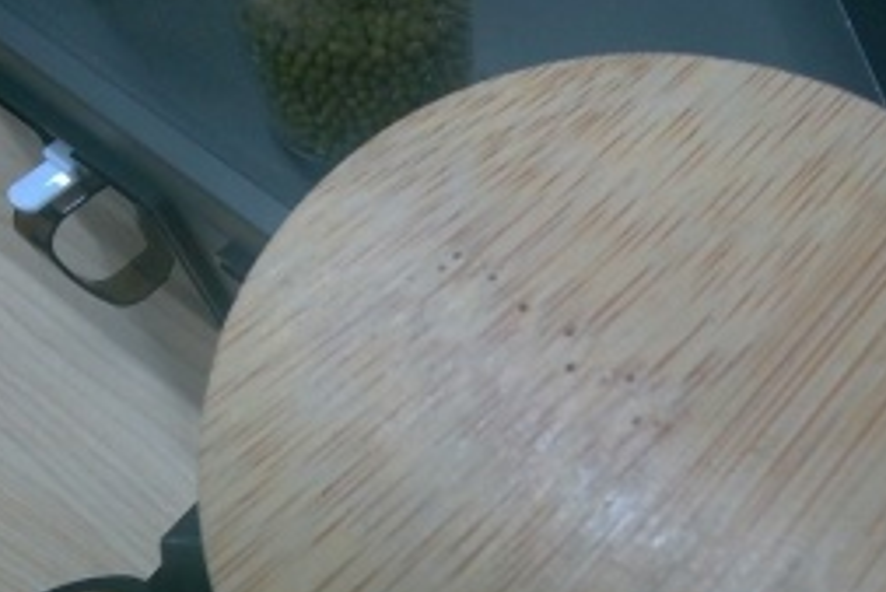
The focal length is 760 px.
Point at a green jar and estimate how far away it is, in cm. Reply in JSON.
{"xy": [355, 33], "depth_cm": 16.9}
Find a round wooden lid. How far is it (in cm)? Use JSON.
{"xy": [677, 457], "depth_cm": 6.4}
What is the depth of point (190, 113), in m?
0.214
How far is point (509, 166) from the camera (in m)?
0.074
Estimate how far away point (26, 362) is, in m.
0.306
